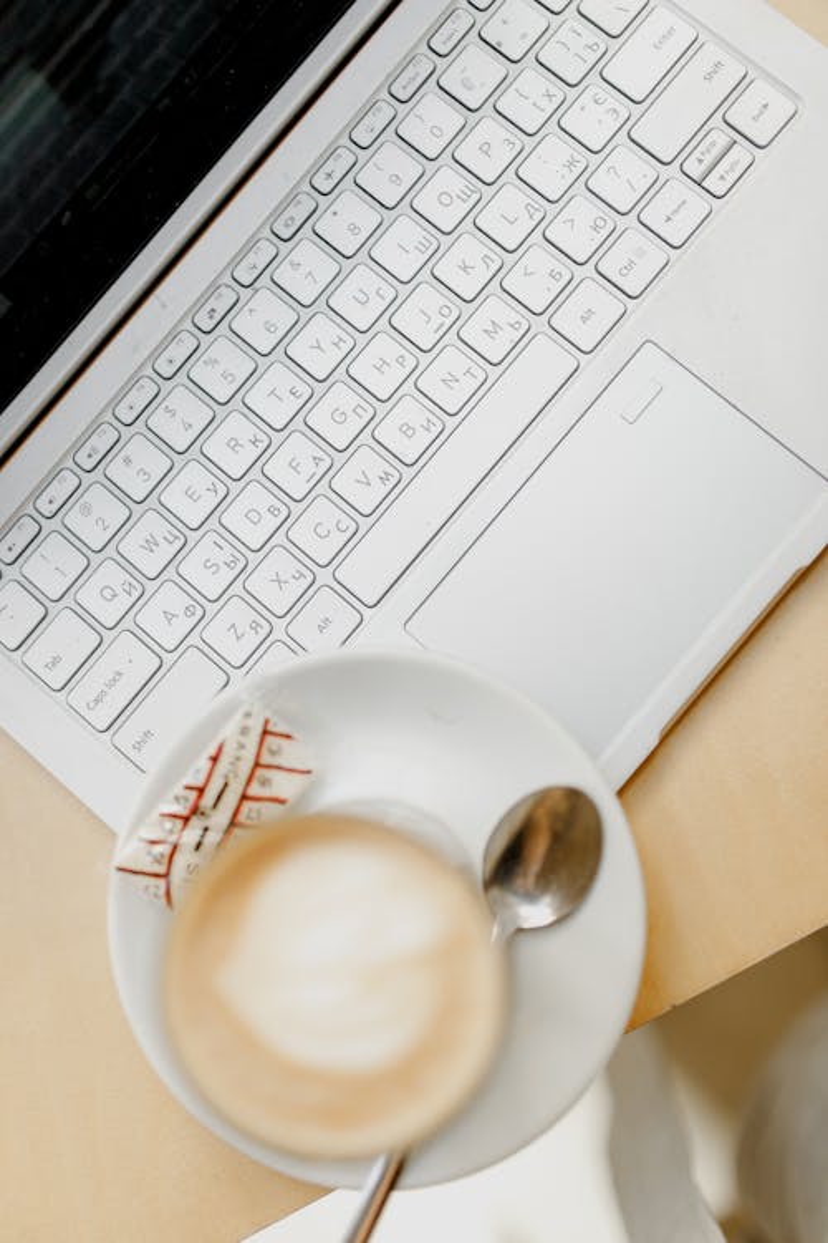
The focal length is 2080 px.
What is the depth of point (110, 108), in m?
0.568
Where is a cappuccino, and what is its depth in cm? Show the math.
Location: (333, 986)
Edge pixels: (221, 854), (446, 1119)
Span in pixels = √((446 − 221)² + (1119 − 854)²) = 348 px
Physical span ≈ 9.1 cm
Depth = focal length × physical span / span in pixels = 2080 × 9.1 / 348 = 54.4 cm
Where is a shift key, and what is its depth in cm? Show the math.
Location: (688, 103)
Edge pixels: (646, 149), (729, 53)
Span in pixels = √((729 − 646)² + (149 − 53)²) = 127 px
Physical span ≈ 3.7 cm
Depth = focal length × physical span / span in pixels = 2080 × 3.7 / 127 = 60.6 cm
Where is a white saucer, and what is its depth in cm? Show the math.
Location: (467, 789)
Edge pixels: (323, 660), (542, 1127)
Span in pixels = √((542 − 323)² + (1127 − 660)²) = 516 px
Physical span ≈ 14.7 cm
Depth = focal length × physical span / span in pixels = 2080 × 14.7 / 516 = 59.3 cm
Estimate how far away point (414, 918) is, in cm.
54.5
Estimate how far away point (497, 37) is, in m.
0.604
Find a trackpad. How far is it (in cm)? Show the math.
Location: (623, 552)
Edge pixels: (504, 675), (746, 420)
Span in pixels = √((746 − 504)² + (675 − 420)²) = 352 px
Physical span ≈ 10.2 cm
Depth = focal length × physical span / span in pixels = 2080 × 10.2 / 352 = 60.3 cm
